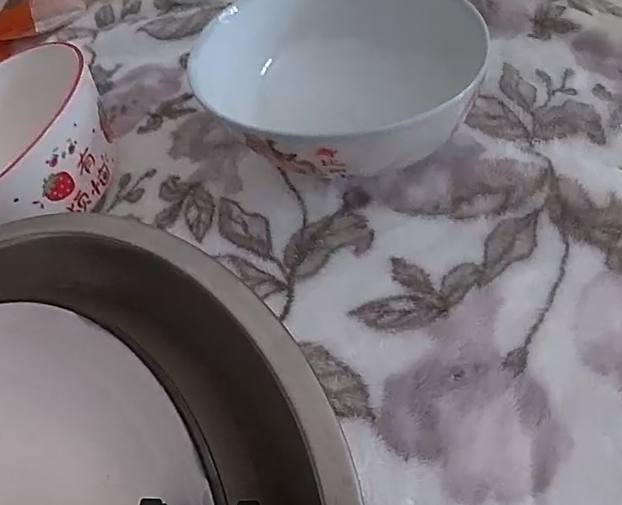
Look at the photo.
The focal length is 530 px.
What's the camera's distance to the spot at pixel (601,428)?

About 0.144 metres.

What's the camera's distance to the spot at pixel (579,257)?

About 0.178 metres.

What's the camera's distance to the spot at pixel (168,38)?

About 0.307 metres.

What's the camera's distance to the spot at pixel (614,215)?

About 0.183 metres.

What's the camera's distance to the spot at pixel (546,446)?

About 0.145 metres.

What's the camera's distance to the spot at pixel (74,23)?

About 0.357 metres.

What distance is the spot at pixel (18,288) from the camera at?

I'd estimate 0.152 metres.

